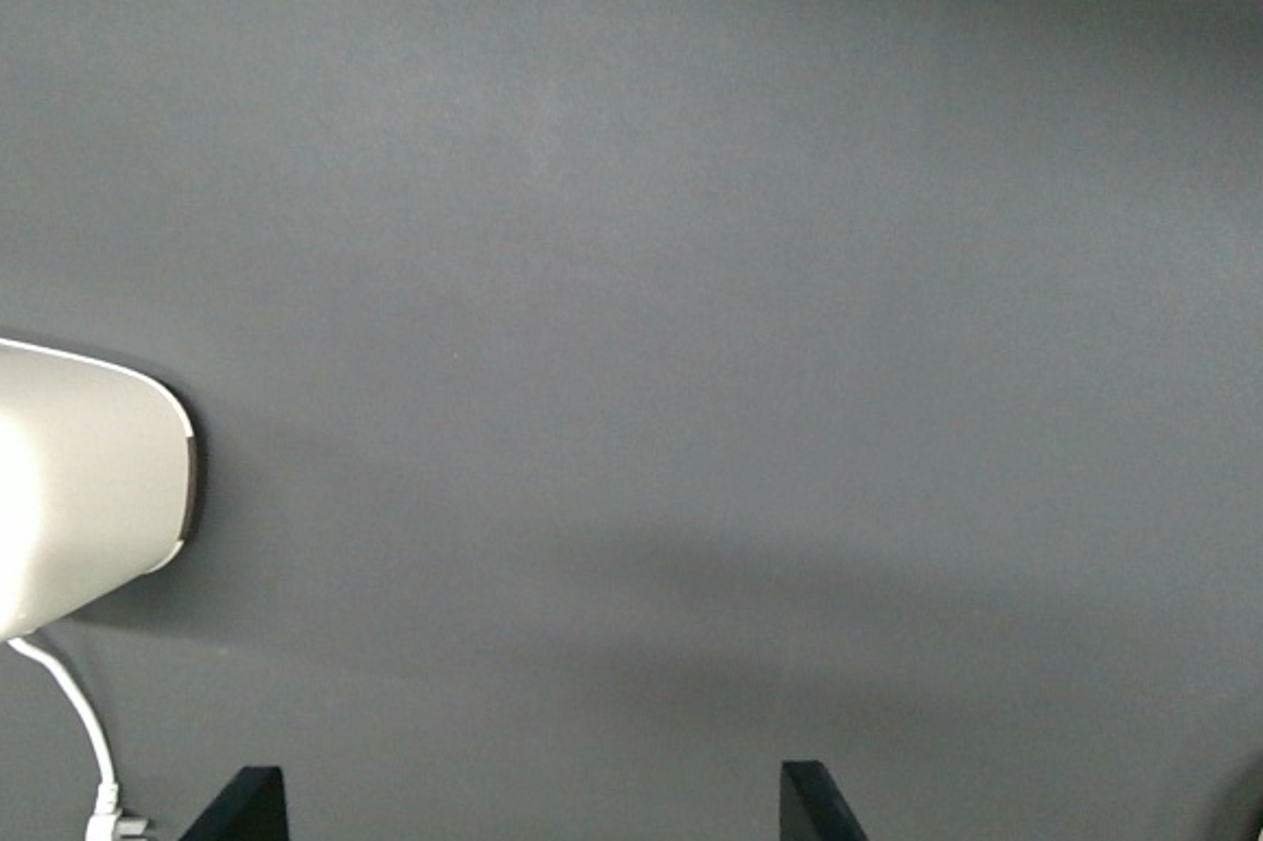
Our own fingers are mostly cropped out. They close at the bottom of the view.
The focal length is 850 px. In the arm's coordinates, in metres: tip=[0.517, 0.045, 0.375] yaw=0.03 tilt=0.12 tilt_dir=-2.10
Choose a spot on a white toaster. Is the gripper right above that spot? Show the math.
White toaster: pixel (29, 490)
Spot straight below the gripper: (613, 480)
Gap right in the image ≈ -0.269 m
Gap up in the image ≈ 0.026 m
Image right, in the arm's axes = (cos(yaw), sin(yaw)) = (cos(0.03), sin(0.03)) = (1.000, 0.030)
Image up, in the arm's axes = (-sin(yaw), cos(yaw)) = (-0.030, 1.000)
Move = gap right × image right + gap up × image up = -0.269 × (1.000, 0.030) + 0.026 × (-0.030, 1.000) = (-0.270, 0.018) m
Goal = tip + move = (0.517, 0.045) + (-0.270, 0.018) = (0.247, 0.063) m
Length of the move = √((-0.270)² + 0.018²) = 0.271 m
Lined up (within 0.02 m)? 0.271 ≥ 0.02, so no
